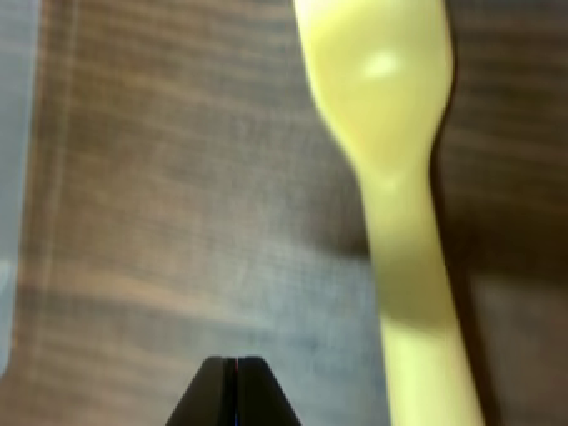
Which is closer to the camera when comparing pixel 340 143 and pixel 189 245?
pixel 340 143

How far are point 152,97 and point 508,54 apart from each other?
0.071 m

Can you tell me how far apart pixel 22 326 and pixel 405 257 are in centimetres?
11.4

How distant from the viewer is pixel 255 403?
2.93 inches

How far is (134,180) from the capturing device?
126 mm

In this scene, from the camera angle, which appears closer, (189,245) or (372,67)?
(372,67)

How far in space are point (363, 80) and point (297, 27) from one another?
1.8cm

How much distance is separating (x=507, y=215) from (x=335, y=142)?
0.115 feet

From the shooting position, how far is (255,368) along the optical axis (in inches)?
3.40

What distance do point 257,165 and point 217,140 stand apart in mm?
10

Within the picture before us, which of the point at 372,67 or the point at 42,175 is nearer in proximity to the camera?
the point at 372,67

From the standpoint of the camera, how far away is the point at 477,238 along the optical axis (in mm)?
109

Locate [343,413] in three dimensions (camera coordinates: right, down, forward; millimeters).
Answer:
(14, 48, 132)

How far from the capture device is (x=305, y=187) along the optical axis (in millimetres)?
115

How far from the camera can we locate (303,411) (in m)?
0.136

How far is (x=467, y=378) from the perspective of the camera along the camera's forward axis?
0.114 meters

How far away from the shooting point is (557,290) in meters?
0.109

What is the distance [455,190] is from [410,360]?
35mm

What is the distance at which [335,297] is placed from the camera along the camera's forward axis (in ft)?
0.401

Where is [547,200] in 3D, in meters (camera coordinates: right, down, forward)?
(0.048, -0.002, 0.104)

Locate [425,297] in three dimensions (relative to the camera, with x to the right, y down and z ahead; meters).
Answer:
(0.027, 0.016, 0.108)
